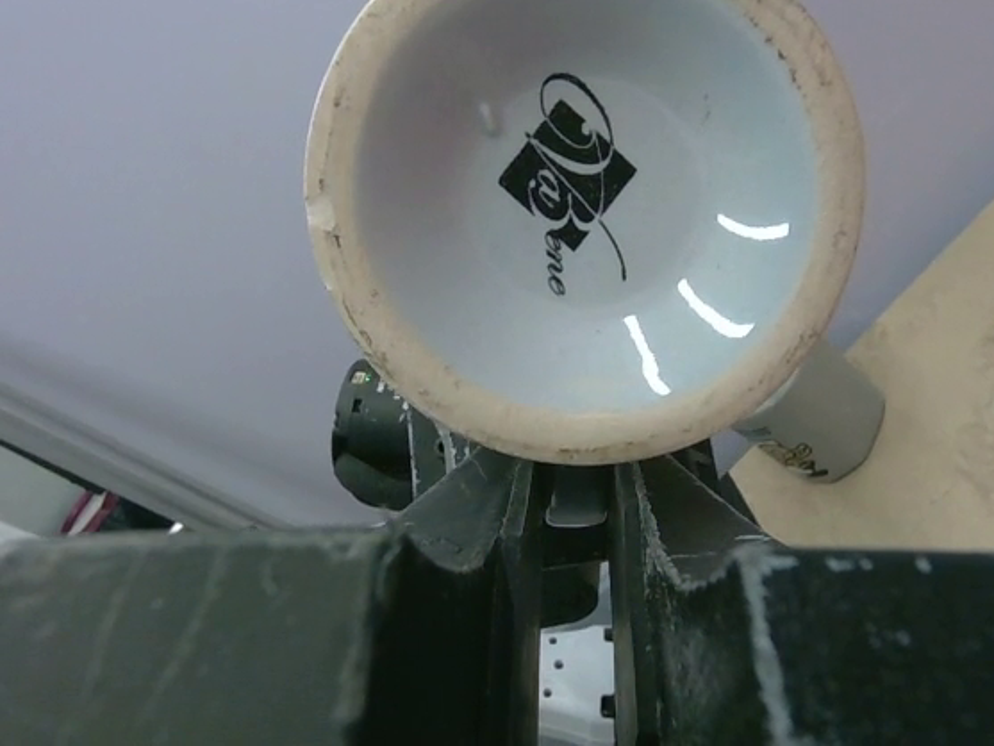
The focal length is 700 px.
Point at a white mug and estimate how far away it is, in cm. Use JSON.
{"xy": [584, 152], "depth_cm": 9.0}
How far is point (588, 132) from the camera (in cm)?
8.9
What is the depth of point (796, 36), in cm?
8.0
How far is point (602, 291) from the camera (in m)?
0.092
